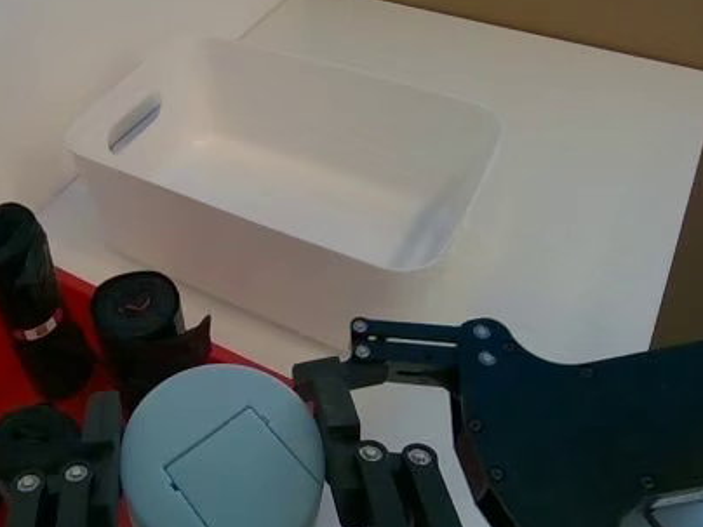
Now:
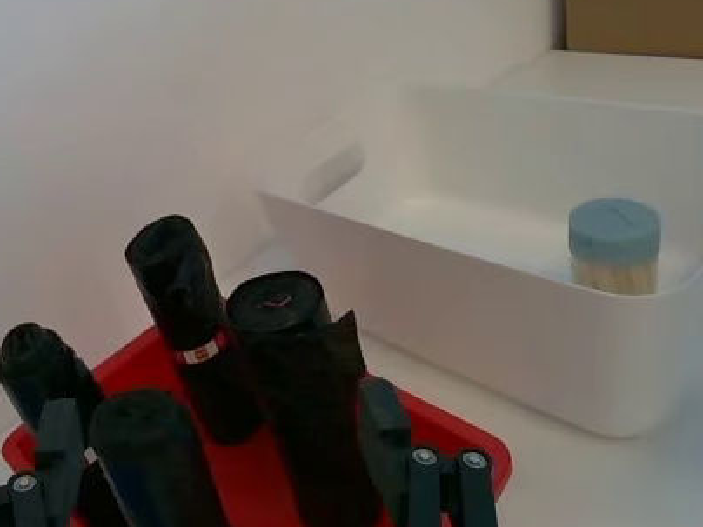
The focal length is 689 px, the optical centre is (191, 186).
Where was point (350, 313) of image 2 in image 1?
[207, 318]
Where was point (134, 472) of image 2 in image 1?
hidden
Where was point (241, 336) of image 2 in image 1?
[106, 341]
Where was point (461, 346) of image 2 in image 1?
[261, 295]
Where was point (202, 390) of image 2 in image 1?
[39, 361]
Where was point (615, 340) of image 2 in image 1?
[386, 298]
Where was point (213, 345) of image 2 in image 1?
[52, 321]
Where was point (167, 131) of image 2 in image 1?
out of view
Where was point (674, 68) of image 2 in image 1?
[404, 15]
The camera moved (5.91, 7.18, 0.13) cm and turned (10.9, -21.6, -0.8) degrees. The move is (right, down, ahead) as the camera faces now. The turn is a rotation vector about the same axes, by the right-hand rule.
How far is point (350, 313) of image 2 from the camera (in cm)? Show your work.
Match in image 1: (207, 318)
Lens distortion: small
With the camera's turn undone = (207, 318) rotated by (-10.9, 21.6, 0.8) degrees = (490, 483)
Disparity in y = 483 − 313 = 170 px
Pixels from centre = 483 − 186 = 297 px
Depth = (focal length × move down − pixels from centre × move ahead) / disparity = (689 × 7.18 − 297 × 0.13) / 170 = (4947.02 − 38.61) / 170 = 4908.41 / 170 = 28.9 cm
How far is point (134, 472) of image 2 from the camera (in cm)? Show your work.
Match in image 1: hidden, so can't triangulate
Depth ≈ 26.4 cm
